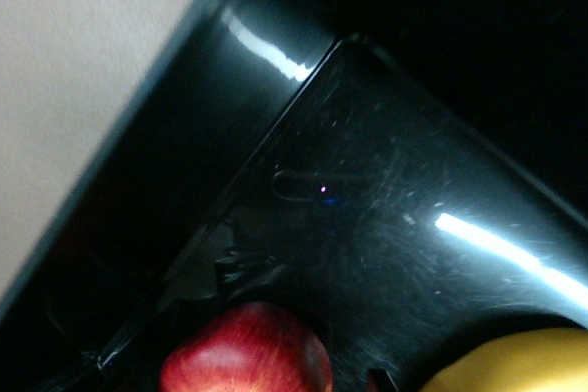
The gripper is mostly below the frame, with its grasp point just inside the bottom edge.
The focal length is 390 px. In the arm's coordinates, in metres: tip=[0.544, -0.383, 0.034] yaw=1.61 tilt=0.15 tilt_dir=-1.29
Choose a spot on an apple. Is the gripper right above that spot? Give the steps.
Apple: at (245, 391)
Where the gripper would land: (251, 390)
Offset right in the image ≈ 0.004 m
Offset up in the image ≈ 0.014 m
Image right, in the arm's axes = (cos(yaw), sin(yaw)) = (cos(1.61), sin(1.61)) = (-0.039, 0.999)
Image up, in the arm's axes = (-sin(yaw), cos(yaw)) = (-0.999, -0.039)
Move = offset right · image right + offset up · image up = 0.004 · (-0.039, 0.999) + 0.014 · (-0.999, -0.039) = (-0.014, 0.003) m
Goal = tip + move = (0.544, -0.383) + (-0.014, 0.003) = (0.530, -0.380) m
Distance to move = √((-0.014)² + 0.003²) = 0.014 m
Lined up (within 0.02 m)? 0.014 < 0.02, so yes
